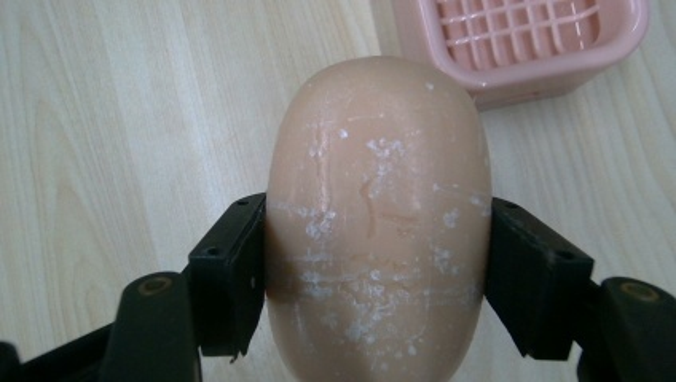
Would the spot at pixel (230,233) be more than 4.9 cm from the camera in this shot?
Yes
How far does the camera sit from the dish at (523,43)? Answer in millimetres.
Around 140 mm
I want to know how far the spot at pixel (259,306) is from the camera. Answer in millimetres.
Around 80 mm
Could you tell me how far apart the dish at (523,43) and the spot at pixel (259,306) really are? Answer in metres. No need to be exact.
Around 0.14 m
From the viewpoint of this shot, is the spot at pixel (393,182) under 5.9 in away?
Yes
